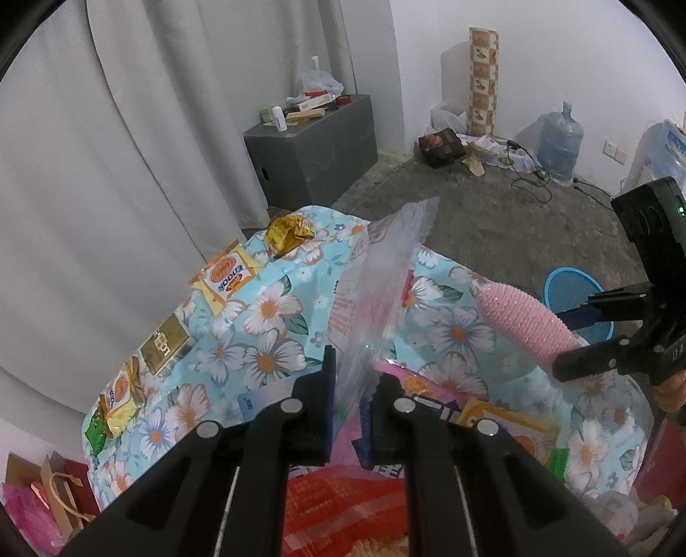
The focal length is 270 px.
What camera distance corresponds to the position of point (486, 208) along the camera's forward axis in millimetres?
1008

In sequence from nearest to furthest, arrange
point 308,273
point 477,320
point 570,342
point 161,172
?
1. point 570,342
2. point 477,320
3. point 308,273
4. point 161,172

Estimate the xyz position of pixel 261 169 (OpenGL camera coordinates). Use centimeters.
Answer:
(-35.2, 47.8, -106.1)

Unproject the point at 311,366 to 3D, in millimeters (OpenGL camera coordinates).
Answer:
(-29, -78, -230)

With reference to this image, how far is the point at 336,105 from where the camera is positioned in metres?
0.979

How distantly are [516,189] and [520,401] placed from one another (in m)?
1.263

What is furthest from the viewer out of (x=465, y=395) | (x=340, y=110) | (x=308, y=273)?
(x=340, y=110)

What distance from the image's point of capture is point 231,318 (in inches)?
10.49

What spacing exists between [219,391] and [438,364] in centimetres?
20.7

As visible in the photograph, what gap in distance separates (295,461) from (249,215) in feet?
3.828

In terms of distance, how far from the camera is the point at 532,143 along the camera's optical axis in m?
1.167

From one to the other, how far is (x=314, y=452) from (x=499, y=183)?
1.407m

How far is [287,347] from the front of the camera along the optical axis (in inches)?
9.43

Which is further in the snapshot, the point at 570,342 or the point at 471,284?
the point at 471,284

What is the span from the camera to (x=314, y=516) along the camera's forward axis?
0.095 meters

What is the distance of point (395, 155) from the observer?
137.6 centimetres

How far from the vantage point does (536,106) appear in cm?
98.7

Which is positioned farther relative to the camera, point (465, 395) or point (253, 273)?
point (253, 273)

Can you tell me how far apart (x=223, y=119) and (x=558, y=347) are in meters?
1.041

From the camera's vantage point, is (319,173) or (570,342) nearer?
(570,342)

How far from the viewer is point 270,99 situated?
100.4cm

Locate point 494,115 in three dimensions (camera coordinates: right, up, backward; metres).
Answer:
(0.877, 0.960, -1.157)

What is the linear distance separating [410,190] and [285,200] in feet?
1.856
